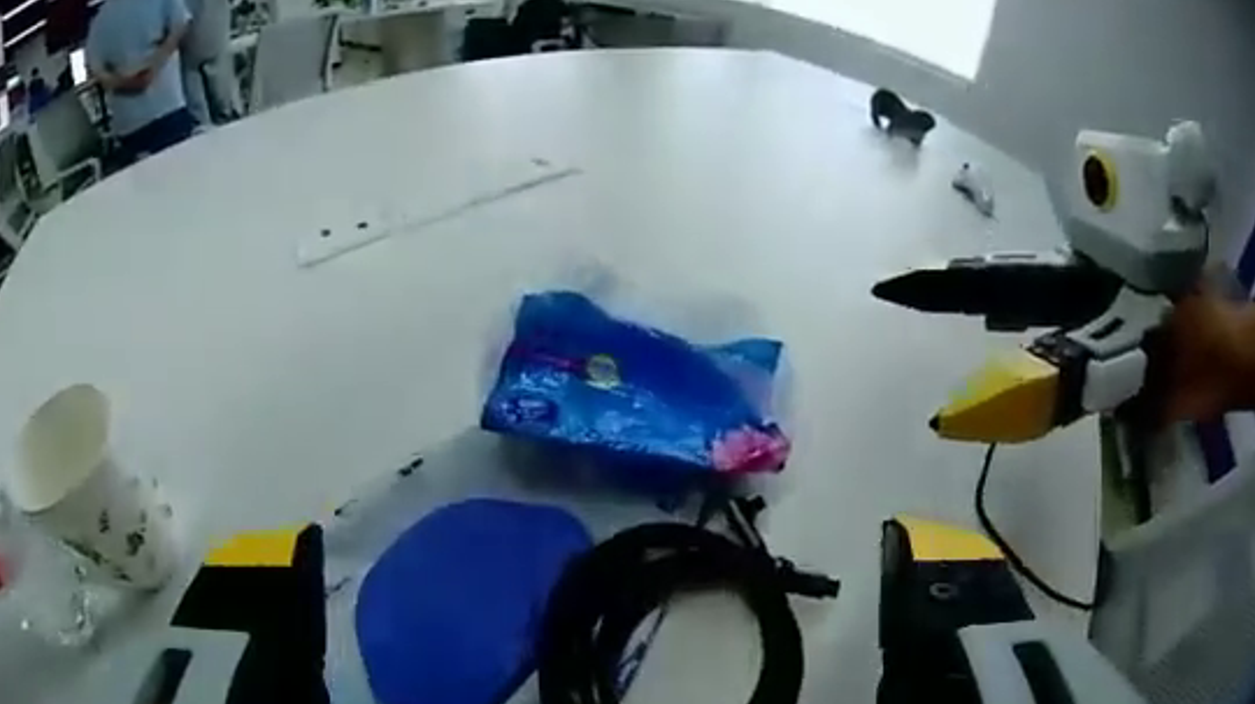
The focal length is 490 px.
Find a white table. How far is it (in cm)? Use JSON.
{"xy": [726, 168], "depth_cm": 53.3}
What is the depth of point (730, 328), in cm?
31.4
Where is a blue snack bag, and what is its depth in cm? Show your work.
Position in the image: (633, 407)
Edges: (503, 355), (768, 405)
Apparent size = √((768 - 503)² + (405 - 355)²) = 270 px
Physical size ≈ 12.4 cm
Depth = focal length · physical size / apparent size = 490 · 12.4 / 270 = 22.5 cm
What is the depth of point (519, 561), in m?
0.176
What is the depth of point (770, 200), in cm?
47.6
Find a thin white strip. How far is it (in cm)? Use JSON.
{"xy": [435, 207], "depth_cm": 41.2}
